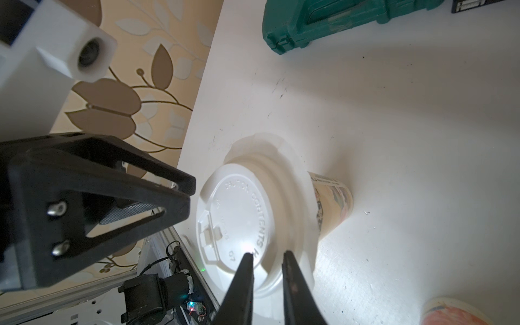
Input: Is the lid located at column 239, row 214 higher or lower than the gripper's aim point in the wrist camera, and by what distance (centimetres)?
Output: up by 0.7 cm
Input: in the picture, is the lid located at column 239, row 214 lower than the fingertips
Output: no
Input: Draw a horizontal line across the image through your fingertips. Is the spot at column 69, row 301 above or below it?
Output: below
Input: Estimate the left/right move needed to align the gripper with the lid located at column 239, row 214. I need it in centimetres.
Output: left by 1.6 cm
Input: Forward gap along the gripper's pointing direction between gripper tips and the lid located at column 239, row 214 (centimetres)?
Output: 2.6 cm
